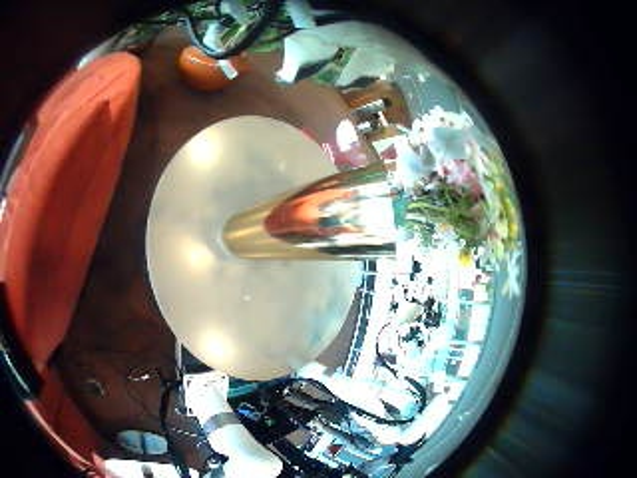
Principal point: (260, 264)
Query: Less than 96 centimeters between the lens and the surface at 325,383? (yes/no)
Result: yes
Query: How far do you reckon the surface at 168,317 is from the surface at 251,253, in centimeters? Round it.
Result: Just about 20 centimeters.
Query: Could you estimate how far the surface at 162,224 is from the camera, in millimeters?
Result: Approximately 229 millimeters.
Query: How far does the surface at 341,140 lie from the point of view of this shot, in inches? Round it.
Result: The surface at 341,140 sits about 38 inches away.
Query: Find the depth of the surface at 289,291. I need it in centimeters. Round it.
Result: The surface at 289,291 sits about 41 centimeters away.
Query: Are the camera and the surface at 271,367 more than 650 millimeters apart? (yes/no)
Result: no
